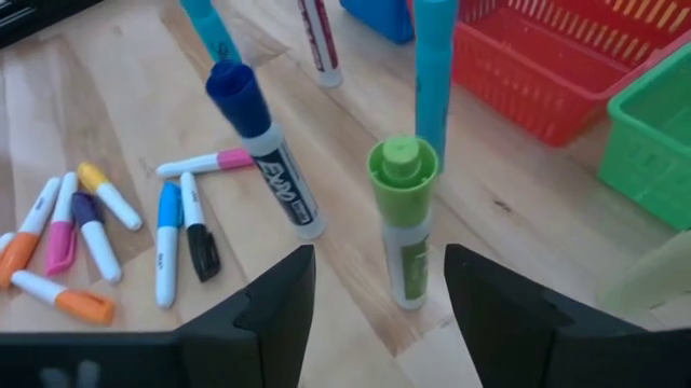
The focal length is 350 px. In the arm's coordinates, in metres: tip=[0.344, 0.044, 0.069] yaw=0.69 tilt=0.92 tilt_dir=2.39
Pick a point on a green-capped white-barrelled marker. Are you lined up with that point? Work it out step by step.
Green-capped white-barrelled marker: pixel (401, 222)
Going straight down, the gripper lands at: (393, 317)
Error right in the image ≈ 0.007 m
Error up in the image ≈ 0.005 m
Image right, in the arm's axes = (cos(yaw), sin(yaw)) = (cos(0.69), sin(0.69)) = (0.771, 0.637)
Image up, in the arm's axes = (-sin(yaw), cos(yaw)) = (-0.637, 0.771)
Move = error right × image right + error up × image up = 0.007 × (0.771, 0.637) + 0.005 × (-0.637, 0.771) = (0.002, 0.008) m
Target = tip + move = (0.344, 0.044) + (0.002, 0.008) = (0.346, 0.052) m
Distance to move = √(0.002² + 0.008²) = 0.008 m
Lined up (within 0.02 m)? 0.008 < 0.02, so yes
